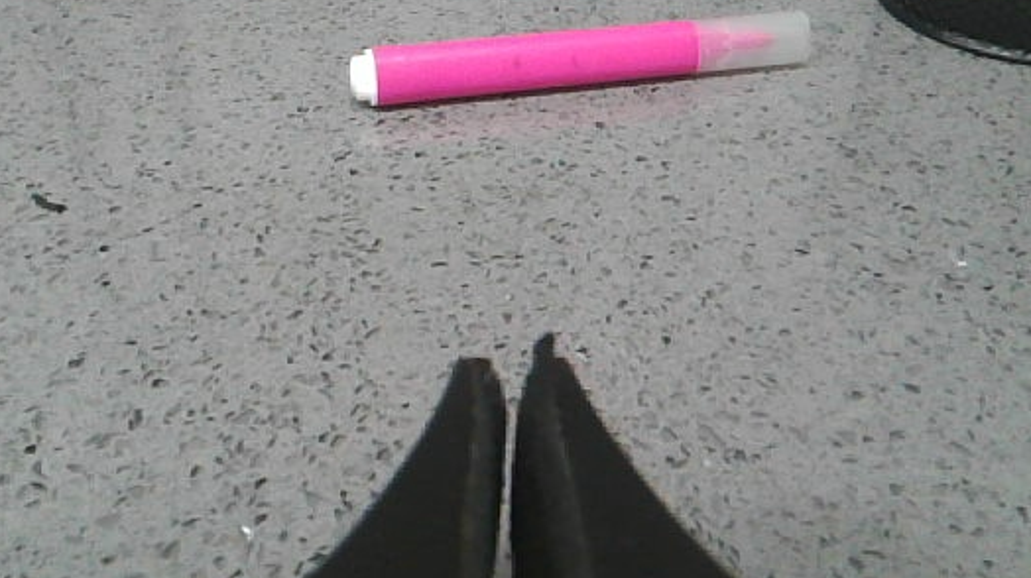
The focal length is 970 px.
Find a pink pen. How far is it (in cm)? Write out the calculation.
Position in the image: (404, 73)
Endpoints: (350, 78), (809, 38)
Span in the image = √((809 - 350)² + (78 - 38)²) = 461 px
Actual span ≈ 13.2 cm
Depth = focal length × actual span / span in the image = 970 × 13.2 / 461 = 27.8 cm
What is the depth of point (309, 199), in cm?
22.8
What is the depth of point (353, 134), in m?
0.251
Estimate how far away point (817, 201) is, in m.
0.233
